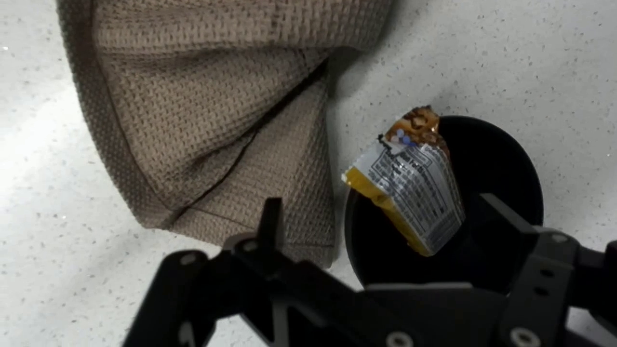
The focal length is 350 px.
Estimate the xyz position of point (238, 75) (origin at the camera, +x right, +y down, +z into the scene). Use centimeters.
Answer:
(-4.2, -5.3, 19.9)

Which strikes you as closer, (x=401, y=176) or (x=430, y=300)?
(x=430, y=300)

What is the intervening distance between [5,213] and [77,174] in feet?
0.15

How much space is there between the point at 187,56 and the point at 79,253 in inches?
5.63

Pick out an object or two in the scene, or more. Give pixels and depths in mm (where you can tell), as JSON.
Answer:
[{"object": "black bowl", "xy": [506, 149], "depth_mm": 207}, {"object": "packet", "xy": [419, 193]}]

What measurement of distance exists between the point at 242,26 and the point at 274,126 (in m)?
0.08

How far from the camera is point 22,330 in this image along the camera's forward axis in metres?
0.22

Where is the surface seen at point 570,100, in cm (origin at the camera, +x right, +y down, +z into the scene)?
(20.7, -5.5, 28.1)

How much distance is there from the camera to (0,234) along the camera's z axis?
0.696ft

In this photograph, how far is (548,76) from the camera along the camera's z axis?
0.899 ft

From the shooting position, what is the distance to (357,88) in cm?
24.5

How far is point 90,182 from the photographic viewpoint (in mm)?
218

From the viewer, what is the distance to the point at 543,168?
284 mm

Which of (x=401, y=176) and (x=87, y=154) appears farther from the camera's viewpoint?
(x=87, y=154)

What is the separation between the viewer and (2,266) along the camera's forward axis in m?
0.21

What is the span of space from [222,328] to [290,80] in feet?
0.58

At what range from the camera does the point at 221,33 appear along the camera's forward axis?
0.16m

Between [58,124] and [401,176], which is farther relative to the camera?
[58,124]
